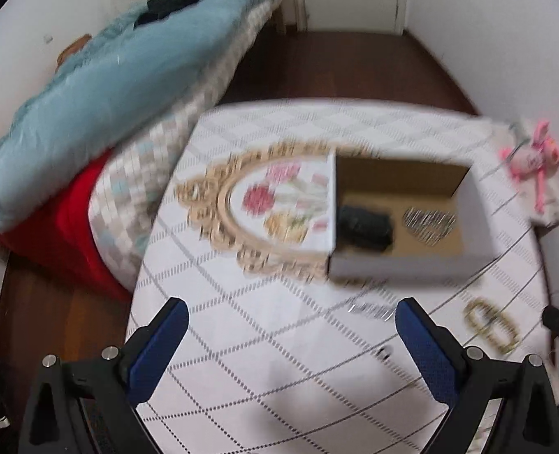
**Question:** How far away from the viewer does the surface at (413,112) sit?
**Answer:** Somewhere near 37.8 cm.

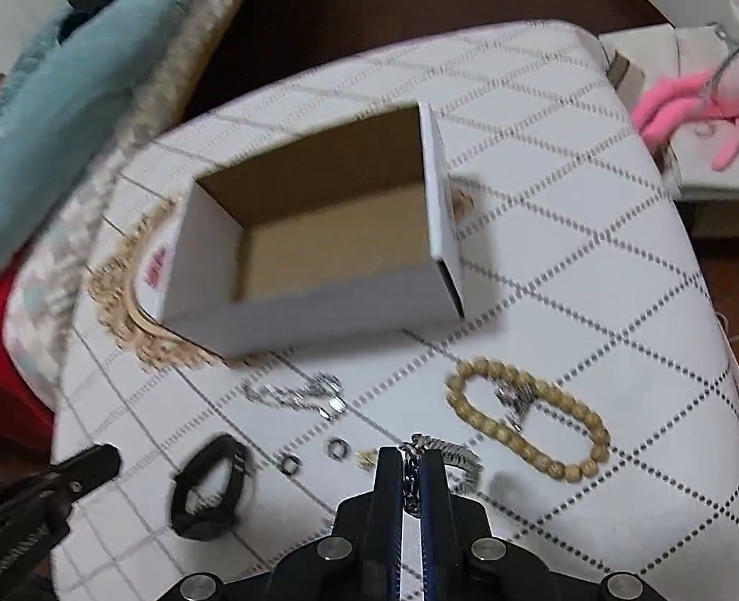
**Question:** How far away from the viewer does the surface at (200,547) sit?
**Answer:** Somewhere near 25.3 cm.

